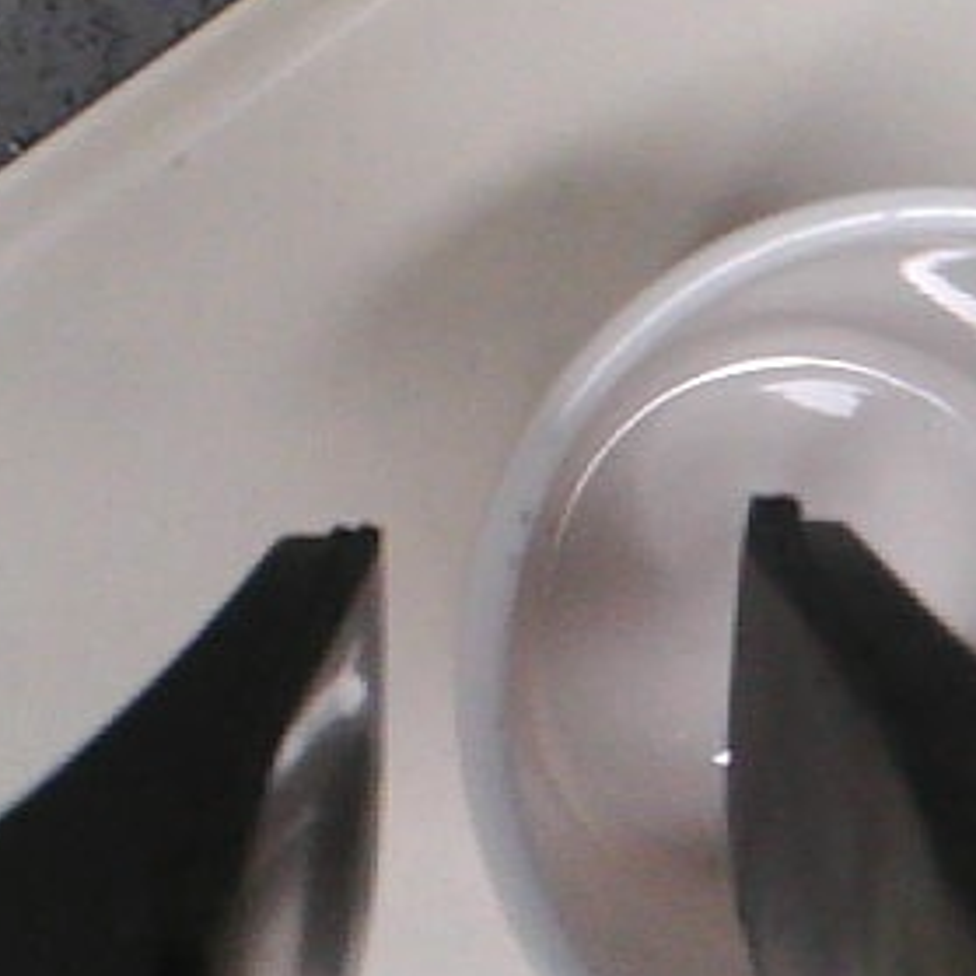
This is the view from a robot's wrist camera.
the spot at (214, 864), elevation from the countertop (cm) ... 17.2
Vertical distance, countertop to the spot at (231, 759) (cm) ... 16.3
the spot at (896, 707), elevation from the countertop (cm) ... 15.8
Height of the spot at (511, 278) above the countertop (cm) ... 0.0
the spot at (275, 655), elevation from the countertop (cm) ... 15.1
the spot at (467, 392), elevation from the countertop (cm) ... 0.0
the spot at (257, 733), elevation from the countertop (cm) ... 16.0
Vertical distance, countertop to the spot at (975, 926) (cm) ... 17.3
